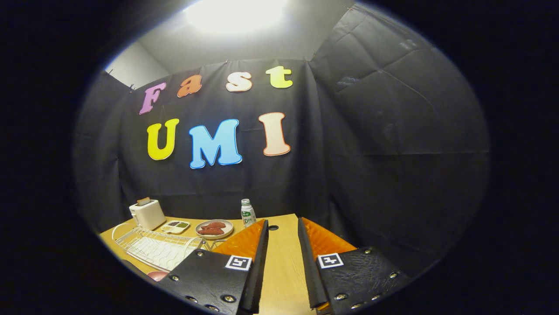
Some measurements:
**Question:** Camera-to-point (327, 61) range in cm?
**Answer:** 70.7 centimeters

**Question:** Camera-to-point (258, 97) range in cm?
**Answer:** 89.4 centimeters

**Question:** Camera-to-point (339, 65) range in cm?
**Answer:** 59.7 centimeters

